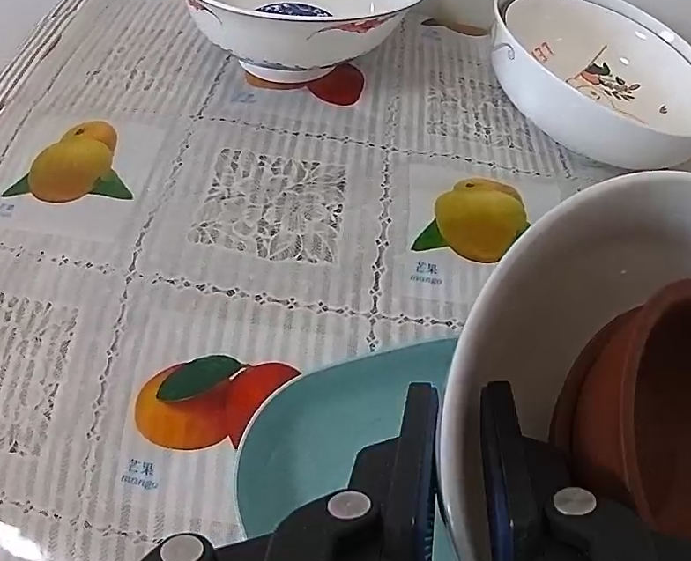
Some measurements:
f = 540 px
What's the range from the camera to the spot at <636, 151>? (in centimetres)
30.2 centimetres
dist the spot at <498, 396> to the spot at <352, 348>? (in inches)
6.5 inches
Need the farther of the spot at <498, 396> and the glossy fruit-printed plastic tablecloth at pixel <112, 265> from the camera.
the glossy fruit-printed plastic tablecloth at pixel <112, 265>
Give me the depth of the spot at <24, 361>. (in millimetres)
230 millimetres
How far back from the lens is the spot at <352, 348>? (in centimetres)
25.8 centimetres
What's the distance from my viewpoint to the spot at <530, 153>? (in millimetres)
348 millimetres
